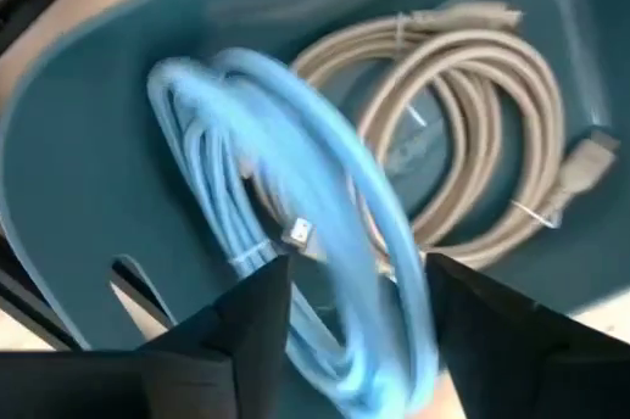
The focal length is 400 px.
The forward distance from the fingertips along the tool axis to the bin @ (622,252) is 82 millimetres.
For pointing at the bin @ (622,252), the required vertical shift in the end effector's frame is down.
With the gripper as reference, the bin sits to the right.
